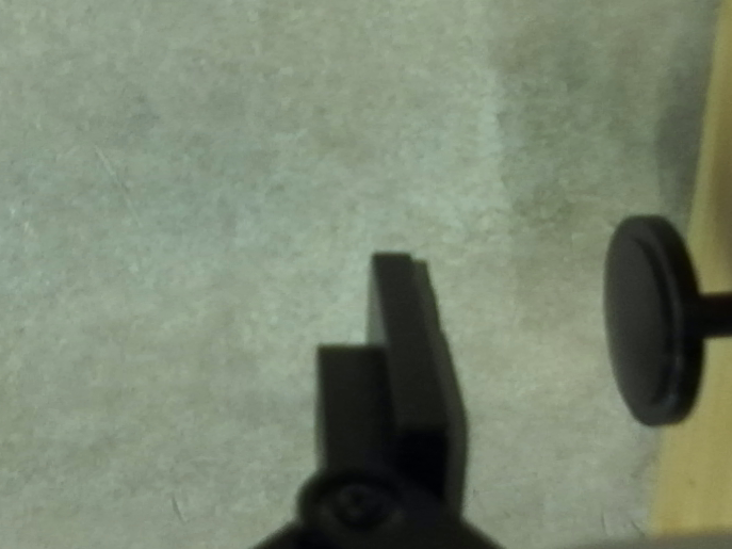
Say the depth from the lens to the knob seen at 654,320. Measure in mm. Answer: 161 mm.
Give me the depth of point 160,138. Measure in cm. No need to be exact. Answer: 19 cm.
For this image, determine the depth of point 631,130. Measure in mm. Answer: 203 mm.
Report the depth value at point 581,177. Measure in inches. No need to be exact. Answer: 8 in.
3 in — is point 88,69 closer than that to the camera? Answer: No.
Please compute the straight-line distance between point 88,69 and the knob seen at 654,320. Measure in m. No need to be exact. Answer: 0.10 m.
